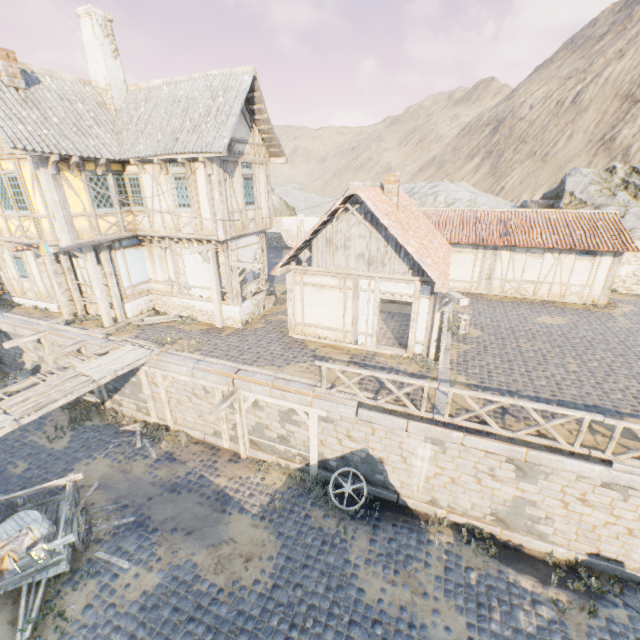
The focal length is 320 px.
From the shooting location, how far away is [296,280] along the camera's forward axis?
12.7 meters

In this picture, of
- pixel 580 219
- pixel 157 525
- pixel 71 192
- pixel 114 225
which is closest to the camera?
pixel 157 525

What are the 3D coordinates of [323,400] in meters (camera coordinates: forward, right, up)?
(9.69, 0.11, -2.44)

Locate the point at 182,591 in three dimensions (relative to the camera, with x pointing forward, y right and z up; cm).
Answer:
(797, -342, -676)

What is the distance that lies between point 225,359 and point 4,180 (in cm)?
1012

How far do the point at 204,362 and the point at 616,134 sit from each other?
5519 cm

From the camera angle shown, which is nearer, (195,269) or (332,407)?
(332,407)

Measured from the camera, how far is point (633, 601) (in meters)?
7.73

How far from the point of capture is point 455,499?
9.33 m

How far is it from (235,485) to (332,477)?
331 cm

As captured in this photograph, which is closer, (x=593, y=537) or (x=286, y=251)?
(x=593, y=537)

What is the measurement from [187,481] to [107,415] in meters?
5.64

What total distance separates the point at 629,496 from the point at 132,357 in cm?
1491

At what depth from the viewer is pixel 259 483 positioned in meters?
10.8

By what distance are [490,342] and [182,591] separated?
42.8 feet

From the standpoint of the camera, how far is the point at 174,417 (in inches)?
512

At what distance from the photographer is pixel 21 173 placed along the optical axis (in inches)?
433

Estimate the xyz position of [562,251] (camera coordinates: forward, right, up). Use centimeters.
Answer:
(1672, 1267, 358)

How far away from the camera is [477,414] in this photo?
29.8ft

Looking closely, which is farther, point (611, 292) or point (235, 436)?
point (611, 292)

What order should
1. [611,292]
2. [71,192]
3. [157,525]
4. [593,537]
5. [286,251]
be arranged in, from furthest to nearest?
[286,251] > [611,292] > [71,192] > [157,525] > [593,537]

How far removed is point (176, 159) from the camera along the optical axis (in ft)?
39.7

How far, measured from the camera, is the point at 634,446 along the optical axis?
7941mm
